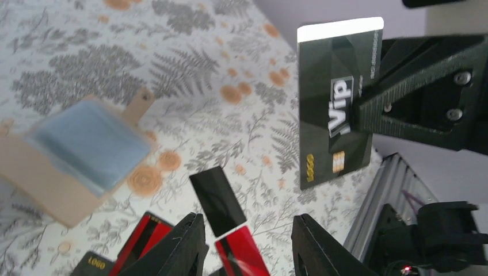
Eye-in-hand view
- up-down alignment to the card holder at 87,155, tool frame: 6 cm down
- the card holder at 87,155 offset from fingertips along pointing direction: 15 cm
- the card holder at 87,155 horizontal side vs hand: Left
